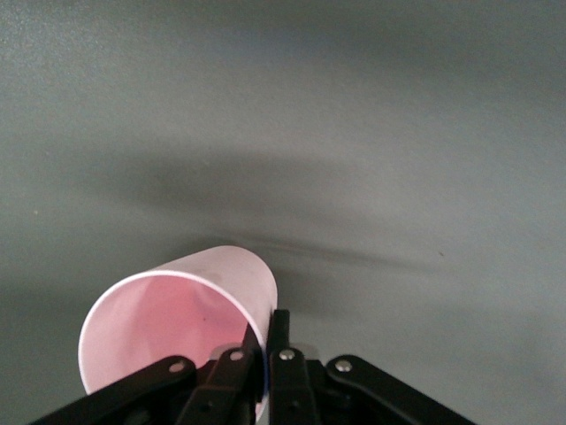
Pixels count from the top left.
Which is nearer in depth, the cup near [169, 328] or the point at [129, 240]?
a. the cup near [169, 328] b. the point at [129, 240]
-> a
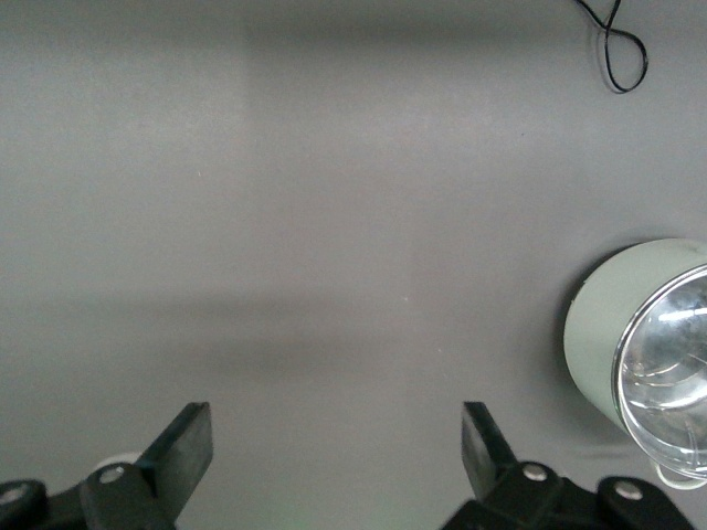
Which is nearer in depth, the pale green pot near [618, 337] or the point at [168, 232]?
a. the point at [168, 232] b. the pale green pot near [618, 337]
-> b
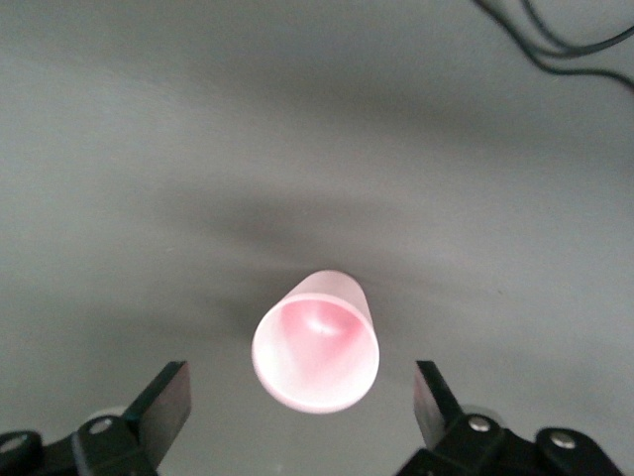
Which is nearer in depth, the point at [77, 350] or the point at [606, 378]?
a. the point at [77, 350] b. the point at [606, 378]
-> b
